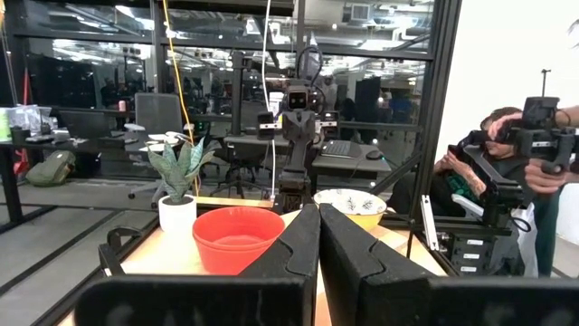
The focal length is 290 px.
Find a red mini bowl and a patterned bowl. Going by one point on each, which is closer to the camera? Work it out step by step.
Red mini bowl: at (236, 231), depth ≈ 44.5 cm
Patterned bowl: at (356, 203), depth ≈ 53.4 cm
Compare the depths: 44.5 < 53.4
Answer: red mini bowl
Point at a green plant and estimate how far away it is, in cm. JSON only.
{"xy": [179, 168], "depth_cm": 79.3}
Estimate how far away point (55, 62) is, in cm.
357.7
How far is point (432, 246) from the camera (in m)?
0.78
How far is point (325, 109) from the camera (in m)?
0.69
